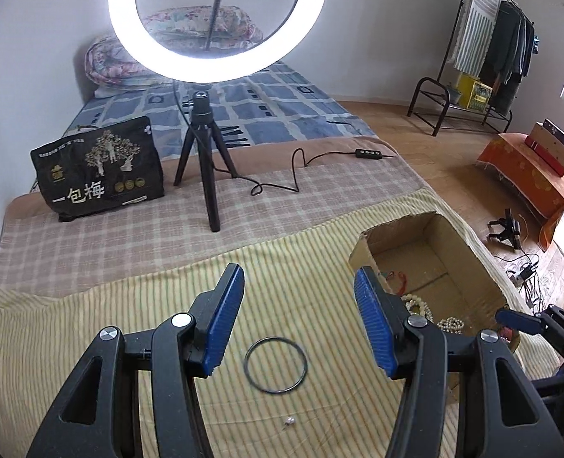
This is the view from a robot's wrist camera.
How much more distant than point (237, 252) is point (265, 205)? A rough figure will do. 76 mm
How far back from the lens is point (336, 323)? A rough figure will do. 302 mm
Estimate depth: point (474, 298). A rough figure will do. 308 mm
